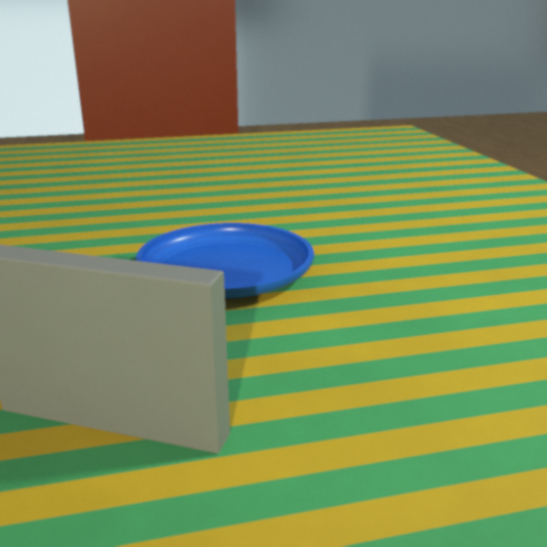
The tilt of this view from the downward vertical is 66 degrees.
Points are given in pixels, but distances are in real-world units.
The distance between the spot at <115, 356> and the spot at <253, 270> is 20.6 centimeters.
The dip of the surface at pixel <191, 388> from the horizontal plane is 90 degrees.
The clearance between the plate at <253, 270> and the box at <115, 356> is 11.9 centimeters.
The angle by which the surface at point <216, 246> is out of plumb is 88 degrees.
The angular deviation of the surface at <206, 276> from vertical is 90 degrees.
